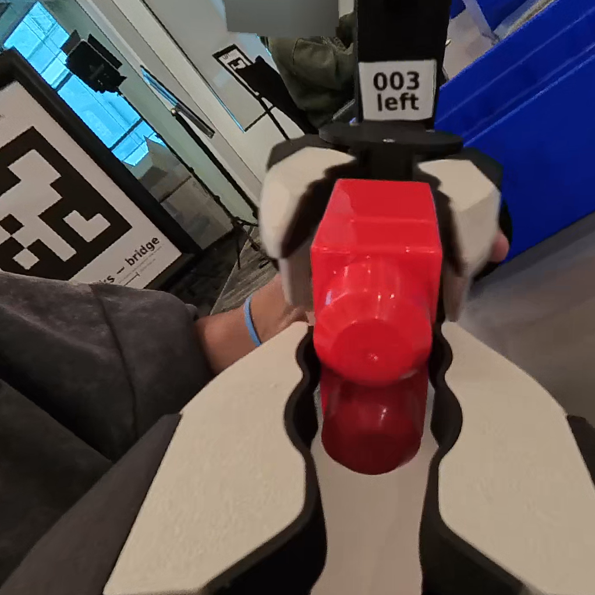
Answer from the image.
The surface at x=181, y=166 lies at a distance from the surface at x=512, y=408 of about 517 cm.
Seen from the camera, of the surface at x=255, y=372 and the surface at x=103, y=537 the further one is the surface at x=255, y=372.
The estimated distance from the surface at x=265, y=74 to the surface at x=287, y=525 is 266 cm.
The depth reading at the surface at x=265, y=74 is 250 cm.
